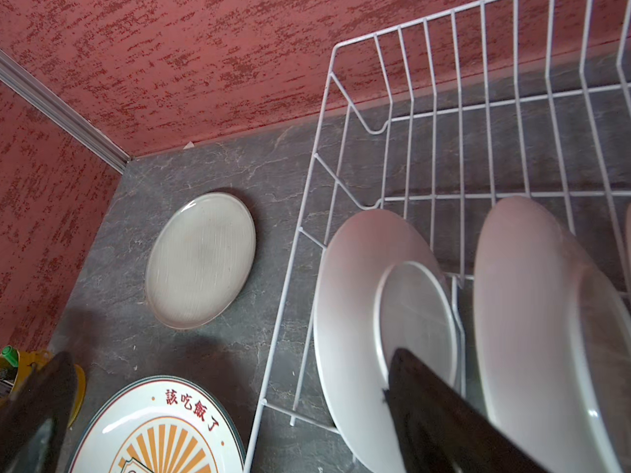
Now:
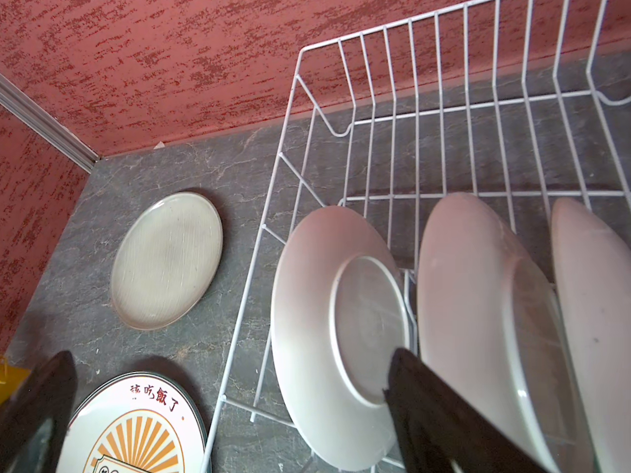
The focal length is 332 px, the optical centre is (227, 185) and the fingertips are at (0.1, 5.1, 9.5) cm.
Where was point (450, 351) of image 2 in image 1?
[509, 362]
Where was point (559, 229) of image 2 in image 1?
out of view
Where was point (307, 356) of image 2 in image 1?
[350, 361]
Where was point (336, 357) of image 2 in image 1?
[381, 363]
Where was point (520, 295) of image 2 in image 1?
[584, 305]
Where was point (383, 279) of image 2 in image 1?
[428, 285]
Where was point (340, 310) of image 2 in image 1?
[384, 316]
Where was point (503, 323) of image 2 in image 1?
[570, 335]
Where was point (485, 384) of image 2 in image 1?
[549, 400]
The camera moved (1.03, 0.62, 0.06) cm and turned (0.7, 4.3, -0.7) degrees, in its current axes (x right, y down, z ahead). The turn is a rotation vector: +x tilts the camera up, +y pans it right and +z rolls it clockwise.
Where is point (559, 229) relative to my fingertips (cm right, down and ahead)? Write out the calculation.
Match in image 1: out of view, so can't triangulate
Estimated depth ≈ 16.2 cm
Right of the camera ≈ 16.3 cm
Down from the camera ≈ 2.0 cm
From the fingertips = (right, down, depth) − fingertips = (16.3, 2.0, 16.2) − (0.1, 5.1, 9.5) = (16.2, -3.1, 6.7) cm
Would closing now pinch that exact spot? no
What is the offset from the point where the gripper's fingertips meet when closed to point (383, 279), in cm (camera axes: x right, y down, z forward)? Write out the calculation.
Match in image 1: (428, 285)
Lens distortion: small
With the camera's turn undone = (428, 285) rotated by (-0.7, -4.3, 0.7) degrees = (395, 287)
Shift in x = 395 − 383 = 12 px
Pixels from centre = 395 − 227 = 168 px
Depth = (focal length × move right − pixels from centre × move ahead) / shift = (332 × 1.03 − 168 × 0.06) / 12 = (341.96 − 10.08) / 12 = 331.88 / 12 = 27.7 cm
Right of the camera ≈ 13.0 cm
Down from the camera ≈ 7.4 cm
From the fingertips = (right, down, depth) − fingertips = (13.0, 7.4, 27.7) − (0.1, 5.1, 9.5) = (12.9, 2.3, 18.2) cm
Would closing now pinch that exact spot? no
